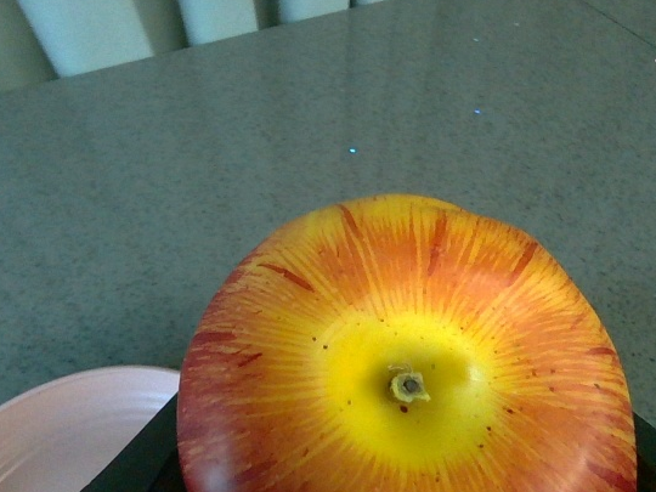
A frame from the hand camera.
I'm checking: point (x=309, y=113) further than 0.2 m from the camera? yes
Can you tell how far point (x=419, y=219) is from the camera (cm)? around 7.4 cm
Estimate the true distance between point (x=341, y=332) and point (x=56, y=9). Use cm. around 47.3 cm
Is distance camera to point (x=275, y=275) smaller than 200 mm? yes
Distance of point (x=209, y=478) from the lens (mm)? around 61 mm
